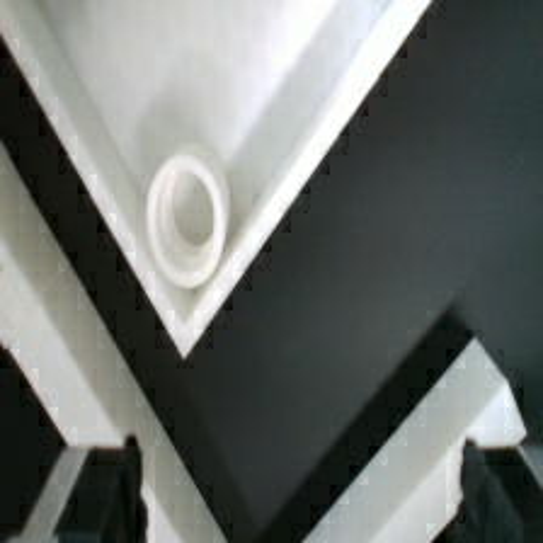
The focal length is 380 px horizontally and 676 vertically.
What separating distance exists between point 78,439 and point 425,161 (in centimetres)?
17.9

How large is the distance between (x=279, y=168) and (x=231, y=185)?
2.4cm

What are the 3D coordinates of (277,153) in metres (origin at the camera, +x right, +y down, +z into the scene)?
(0.001, -0.031, 0.183)

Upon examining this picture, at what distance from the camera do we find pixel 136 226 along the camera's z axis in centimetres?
16.5

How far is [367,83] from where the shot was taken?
0.152 meters

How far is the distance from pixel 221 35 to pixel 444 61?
10.4cm

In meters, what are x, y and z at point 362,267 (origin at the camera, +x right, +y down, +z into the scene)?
(0.044, 0.000, 0.195)

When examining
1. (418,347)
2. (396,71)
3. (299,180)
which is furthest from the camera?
(418,347)

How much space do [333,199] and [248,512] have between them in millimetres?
110

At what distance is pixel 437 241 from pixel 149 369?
15.2 centimetres

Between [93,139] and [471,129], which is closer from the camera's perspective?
[93,139]

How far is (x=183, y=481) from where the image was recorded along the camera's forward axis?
0.204 meters

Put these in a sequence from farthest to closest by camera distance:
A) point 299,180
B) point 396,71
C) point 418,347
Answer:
point 418,347 > point 396,71 > point 299,180

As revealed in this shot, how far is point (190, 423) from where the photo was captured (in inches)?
8.10

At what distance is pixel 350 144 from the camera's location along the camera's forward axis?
18.4cm

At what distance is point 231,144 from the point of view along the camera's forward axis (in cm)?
18.1

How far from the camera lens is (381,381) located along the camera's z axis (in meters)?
0.205

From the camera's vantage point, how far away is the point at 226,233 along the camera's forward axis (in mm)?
188

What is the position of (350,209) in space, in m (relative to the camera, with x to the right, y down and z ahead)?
(0.037, -0.016, 0.189)

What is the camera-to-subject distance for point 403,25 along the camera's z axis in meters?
0.149

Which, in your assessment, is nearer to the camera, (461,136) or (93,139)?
(93,139)

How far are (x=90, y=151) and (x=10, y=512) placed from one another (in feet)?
0.451

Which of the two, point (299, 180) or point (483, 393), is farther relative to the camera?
point (483, 393)
